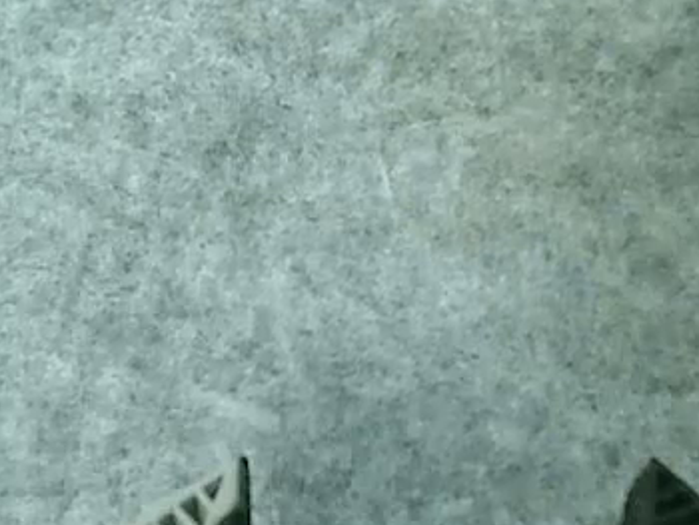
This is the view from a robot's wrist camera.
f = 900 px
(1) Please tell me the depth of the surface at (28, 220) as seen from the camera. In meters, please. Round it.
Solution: around 0.17 metres
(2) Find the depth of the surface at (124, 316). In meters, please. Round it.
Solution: around 0.16 metres
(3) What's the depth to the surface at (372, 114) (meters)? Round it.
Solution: around 0.17 metres
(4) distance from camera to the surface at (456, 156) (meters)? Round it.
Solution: around 0.17 metres
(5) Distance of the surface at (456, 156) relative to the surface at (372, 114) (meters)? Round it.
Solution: around 0.02 metres
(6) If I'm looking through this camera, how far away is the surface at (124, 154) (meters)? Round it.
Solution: around 0.17 metres
